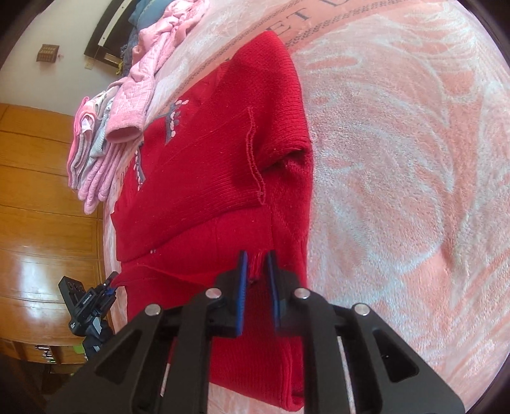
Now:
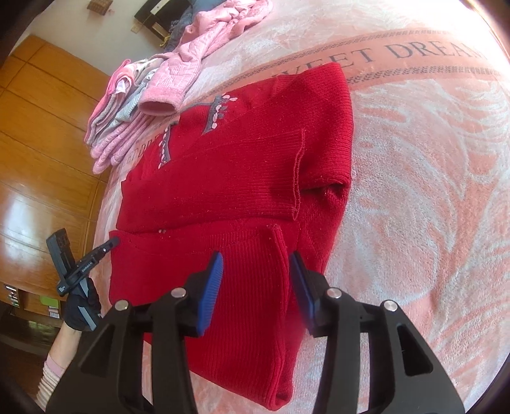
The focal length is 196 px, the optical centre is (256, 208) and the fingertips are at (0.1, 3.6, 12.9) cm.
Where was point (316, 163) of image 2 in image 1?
[267, 136]
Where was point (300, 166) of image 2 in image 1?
[253, 146]
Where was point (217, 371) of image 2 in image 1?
[230, 374]
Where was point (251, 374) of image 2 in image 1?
[262, 375]
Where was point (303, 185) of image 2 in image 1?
[261, 164]
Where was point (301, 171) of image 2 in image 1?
[255, 151]
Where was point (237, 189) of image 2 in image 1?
[202, 188]
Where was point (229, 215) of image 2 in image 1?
[201, 218]
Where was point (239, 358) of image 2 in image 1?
[246, 359]
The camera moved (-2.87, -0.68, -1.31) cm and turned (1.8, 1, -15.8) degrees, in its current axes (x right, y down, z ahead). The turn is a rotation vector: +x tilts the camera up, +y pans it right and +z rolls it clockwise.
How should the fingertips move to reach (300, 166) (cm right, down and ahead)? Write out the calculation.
In image 1: (253, 146)
Lens distortion: small
Corrected for the turn = (253, 146) rotated by (-1.8, -1, 15.8) degrees = (266, 154)
Shift in x = 266 − 300 = -34 px
Pixels from centre = 266 − 256 = 10 px
Depth = (focal length × move right − pixels from centre × move ahead) / shift = (196 × (-2.87) − 10 × (-1.31)) / (-34) = (-562.52 − (-13.1)) / (-34) = -549.42 / (-34) = 16.2 cm
Right of the camera ≈ 3.8 cm
Down from the camera ≈ -3.6 cm
From the fingertips = (right, down, depth) − fingertips = (3.8, -3.6, 16.2) − (0.1, 3.6, 12.9) = (3.7, -7.2, 3.3) cm
Between the fingers? no
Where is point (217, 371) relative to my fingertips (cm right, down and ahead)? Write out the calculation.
In image 1: (230, 374)
Lens distortion: too large to triangulate
Estimated depth ≈ 12.5 cm
Right of the camera ≈ -3.4 cm
Down from the camera ≈ 14.4 cm
From the fingertips = (right, down, depth) − fingertips = (-3.4, 14.4, 12.5) − (0.1, 3.6, 12.9) = (-3.5, 10.8, -0.4) cm
Between the fingers? no
